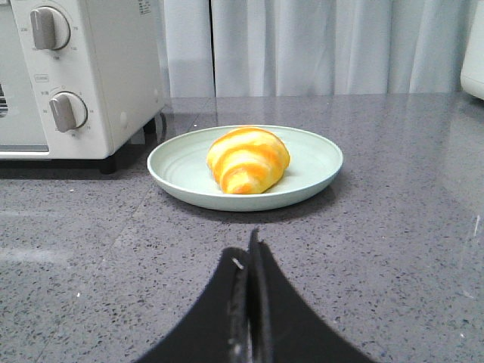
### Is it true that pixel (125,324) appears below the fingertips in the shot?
yes

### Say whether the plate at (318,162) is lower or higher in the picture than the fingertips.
higher

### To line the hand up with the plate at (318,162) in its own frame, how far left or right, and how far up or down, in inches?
right: 3.1; down: 2.4

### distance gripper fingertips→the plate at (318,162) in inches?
11.8

